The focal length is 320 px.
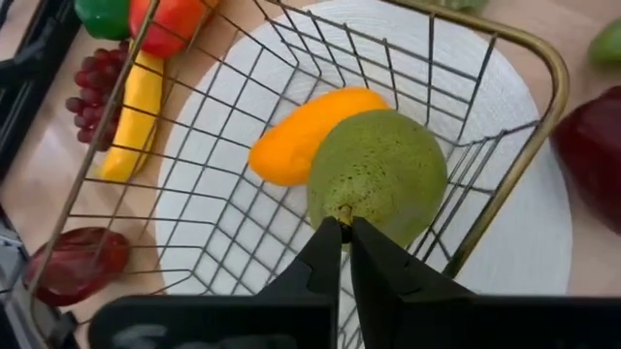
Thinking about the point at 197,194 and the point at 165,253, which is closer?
the point at 197,194

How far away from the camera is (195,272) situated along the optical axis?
0.32 metres

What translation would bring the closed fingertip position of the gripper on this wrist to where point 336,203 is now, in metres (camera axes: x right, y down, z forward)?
(-0.001, -0.008, 0.014)

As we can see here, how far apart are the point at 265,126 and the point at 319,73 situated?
2.73 inches

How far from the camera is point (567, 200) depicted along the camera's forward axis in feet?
0.65

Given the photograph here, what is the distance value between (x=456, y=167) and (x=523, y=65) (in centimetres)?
8.3

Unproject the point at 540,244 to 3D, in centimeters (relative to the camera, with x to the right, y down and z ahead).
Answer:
(15.0, 4.5, 20.4)

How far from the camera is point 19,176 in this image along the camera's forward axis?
464 mm

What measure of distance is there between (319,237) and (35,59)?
53.0 cm

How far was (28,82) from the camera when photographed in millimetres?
436

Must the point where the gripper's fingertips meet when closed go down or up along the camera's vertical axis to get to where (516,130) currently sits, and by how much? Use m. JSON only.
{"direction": "up", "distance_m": 0.049}

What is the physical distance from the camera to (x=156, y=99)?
342 millimetres

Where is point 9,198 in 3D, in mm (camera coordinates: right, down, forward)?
(-459, 33, 472)

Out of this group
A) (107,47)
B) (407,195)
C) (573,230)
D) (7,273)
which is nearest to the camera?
(407,195)

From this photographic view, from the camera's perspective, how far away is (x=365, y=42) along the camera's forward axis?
26.1 cm

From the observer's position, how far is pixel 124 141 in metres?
0.33

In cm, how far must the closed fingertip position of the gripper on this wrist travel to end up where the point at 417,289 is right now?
5.1

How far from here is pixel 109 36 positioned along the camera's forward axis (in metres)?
0.35

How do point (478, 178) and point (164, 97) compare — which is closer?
point (478, 178)

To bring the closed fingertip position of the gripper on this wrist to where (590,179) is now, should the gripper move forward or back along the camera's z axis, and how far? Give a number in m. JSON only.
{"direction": "forward", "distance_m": 0.057}

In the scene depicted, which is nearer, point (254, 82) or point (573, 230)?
point (573, 230)

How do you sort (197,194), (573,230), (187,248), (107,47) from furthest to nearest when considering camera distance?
(107,47)
(187,248)
(197,194)
(573,230)

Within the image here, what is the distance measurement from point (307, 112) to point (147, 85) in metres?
0.21

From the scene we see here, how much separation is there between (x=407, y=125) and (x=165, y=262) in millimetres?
297

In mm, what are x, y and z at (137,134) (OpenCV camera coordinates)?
(-186, -45, 333)

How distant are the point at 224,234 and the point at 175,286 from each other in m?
0.09

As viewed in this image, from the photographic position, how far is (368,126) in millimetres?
149
